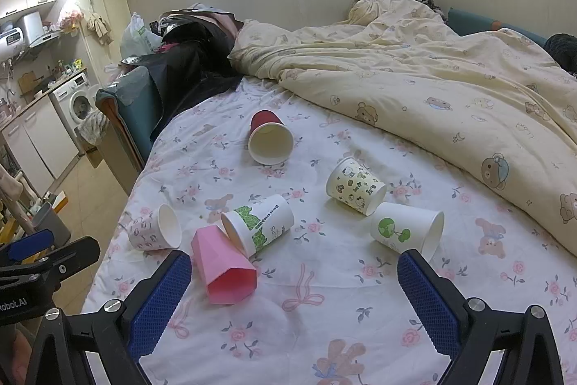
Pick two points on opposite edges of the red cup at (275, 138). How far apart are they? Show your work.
Real size ≈ 8.3 cm
Edges: (249, 135), (293, 141)
Size in the image = sqrt((293 - 249)^2 + (141 - 135)^2) = 44 px
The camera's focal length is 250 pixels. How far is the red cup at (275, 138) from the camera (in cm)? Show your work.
Distance = focal length * real size / size in the image = 250 * 8.3 / 44 = 47.2 cm
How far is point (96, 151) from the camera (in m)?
0.871
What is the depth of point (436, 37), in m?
0.796
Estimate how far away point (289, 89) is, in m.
0.721
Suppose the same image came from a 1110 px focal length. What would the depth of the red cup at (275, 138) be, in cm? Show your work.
Distance = focal length * real size / size in the image = 1110 * 8.3 / 44 = 209.4 cm
